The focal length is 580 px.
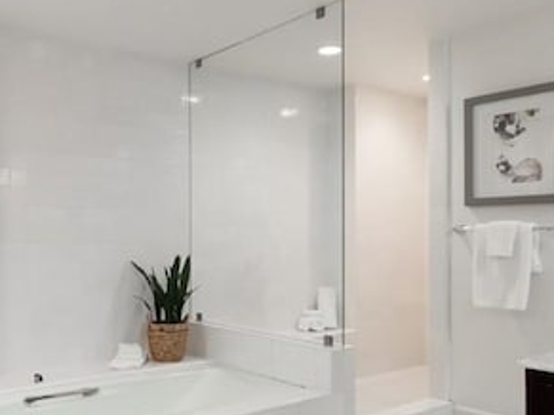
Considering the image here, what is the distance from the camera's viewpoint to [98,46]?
3.43m

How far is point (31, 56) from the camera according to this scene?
3197 millimetres

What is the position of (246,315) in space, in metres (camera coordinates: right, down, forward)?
(-0.21, 0.69, 3.61)

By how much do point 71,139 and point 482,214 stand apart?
2.39m

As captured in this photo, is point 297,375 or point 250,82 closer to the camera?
point 297,375

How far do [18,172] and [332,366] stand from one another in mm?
2011

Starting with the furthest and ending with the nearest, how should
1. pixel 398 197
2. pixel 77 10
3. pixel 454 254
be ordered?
pixel 398 197 > pixel 454 254 > pixel 77 10

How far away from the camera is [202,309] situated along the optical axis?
11.8 ft

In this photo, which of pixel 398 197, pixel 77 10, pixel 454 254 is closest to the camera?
pixel 77 10

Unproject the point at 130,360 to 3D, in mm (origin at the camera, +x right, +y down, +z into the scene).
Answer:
(-852, 885, 3185)

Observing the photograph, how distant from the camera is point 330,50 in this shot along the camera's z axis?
3.17 metres

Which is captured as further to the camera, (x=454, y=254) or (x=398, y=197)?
(x=398, y=197)

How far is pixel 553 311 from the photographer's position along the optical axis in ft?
10.0

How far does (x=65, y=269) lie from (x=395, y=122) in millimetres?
2755

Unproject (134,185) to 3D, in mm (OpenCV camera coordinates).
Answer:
(-921, -136, 3602)

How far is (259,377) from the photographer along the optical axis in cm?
313

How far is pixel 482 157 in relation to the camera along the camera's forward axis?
334 centimetres

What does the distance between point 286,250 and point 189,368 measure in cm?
97

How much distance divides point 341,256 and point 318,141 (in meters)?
0.77

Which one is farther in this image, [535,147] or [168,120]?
[168,120]

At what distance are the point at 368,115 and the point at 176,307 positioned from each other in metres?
2.09

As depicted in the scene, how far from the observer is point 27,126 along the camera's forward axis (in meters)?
3.17

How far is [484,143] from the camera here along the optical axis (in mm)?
3334
